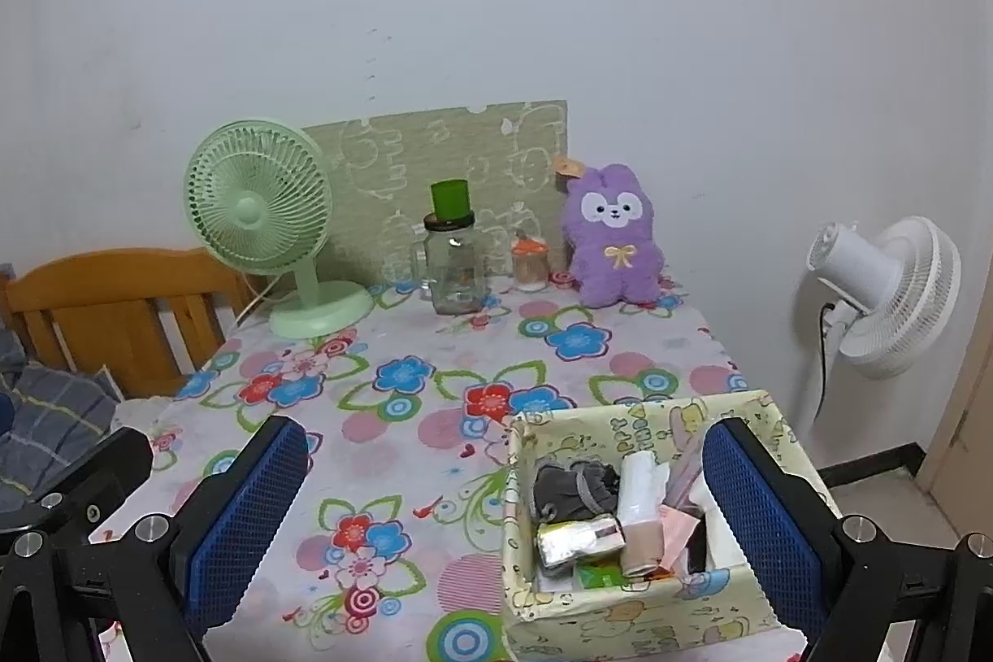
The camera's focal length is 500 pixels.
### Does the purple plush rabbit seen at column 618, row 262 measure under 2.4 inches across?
No

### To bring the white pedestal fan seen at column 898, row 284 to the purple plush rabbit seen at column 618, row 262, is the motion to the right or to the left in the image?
Left

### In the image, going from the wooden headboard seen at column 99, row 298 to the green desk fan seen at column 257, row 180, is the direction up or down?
Up

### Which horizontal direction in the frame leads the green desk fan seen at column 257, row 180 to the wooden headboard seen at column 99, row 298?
Left

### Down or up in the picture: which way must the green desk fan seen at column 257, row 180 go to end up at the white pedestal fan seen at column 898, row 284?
Down

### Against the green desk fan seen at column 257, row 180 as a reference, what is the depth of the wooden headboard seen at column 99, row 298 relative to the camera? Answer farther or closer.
Farther

